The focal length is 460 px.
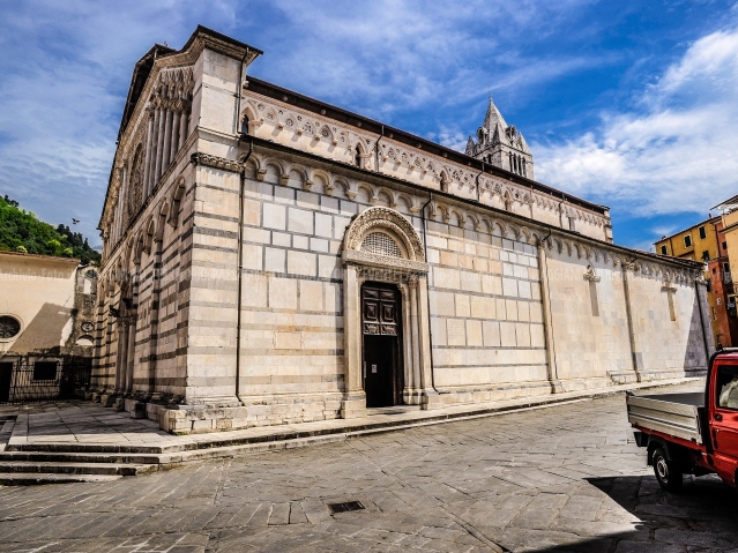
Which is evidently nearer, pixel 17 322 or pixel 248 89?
pixel 248 89

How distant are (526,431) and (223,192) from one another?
861cm

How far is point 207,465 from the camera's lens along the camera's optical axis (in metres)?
7.68

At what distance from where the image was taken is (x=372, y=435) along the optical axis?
10.0 meters

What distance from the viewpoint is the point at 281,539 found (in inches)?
165

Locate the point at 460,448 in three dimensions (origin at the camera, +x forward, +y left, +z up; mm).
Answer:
(8214, -1653, -3106)

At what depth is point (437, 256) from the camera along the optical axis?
47.4 ft

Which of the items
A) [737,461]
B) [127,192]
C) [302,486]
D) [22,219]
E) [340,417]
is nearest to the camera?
[737,461]

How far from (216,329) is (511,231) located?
36.9 ft

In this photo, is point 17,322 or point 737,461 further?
point 17,322

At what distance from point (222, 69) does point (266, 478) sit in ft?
31.3

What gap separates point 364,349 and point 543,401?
5944mm

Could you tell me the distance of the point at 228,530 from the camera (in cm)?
452

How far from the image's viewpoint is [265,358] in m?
10.5

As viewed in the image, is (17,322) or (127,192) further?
(17,322)

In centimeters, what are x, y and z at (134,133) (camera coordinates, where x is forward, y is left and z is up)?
(1830, 915, 560)

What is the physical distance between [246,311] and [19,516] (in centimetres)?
563

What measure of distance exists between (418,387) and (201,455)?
662cm

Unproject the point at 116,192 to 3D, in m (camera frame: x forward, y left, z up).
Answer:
(21.73, 11.70, 3.91)

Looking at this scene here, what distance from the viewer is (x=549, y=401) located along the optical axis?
14.2 metres

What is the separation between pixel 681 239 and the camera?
137 ft

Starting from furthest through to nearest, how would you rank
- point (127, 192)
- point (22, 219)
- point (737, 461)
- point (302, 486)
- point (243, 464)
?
1. point (22, 219)
2. point (127, 192)
3. point (243, 464)
4. point (302, 486)
5. point (737, 461)

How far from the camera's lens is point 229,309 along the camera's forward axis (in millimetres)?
10280
